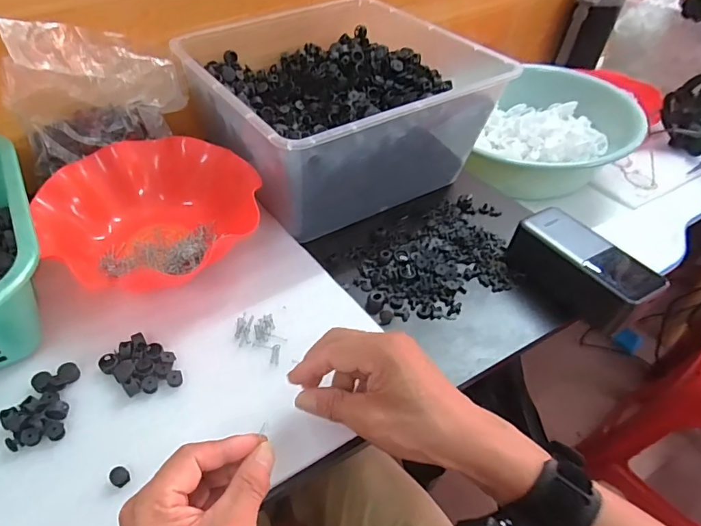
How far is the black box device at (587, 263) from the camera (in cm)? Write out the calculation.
Endpoints: (518, 224), (642, 305)
Actual span ≈ 14.7 cm
Span in the image = √((642 - 518)² + (305 - 224)²) = 148 px
Focal length ≈ 460 px
Distance from the camera = focal length · actual span / span in the image = 460 · 14.7 / 148 = 45.7 cm
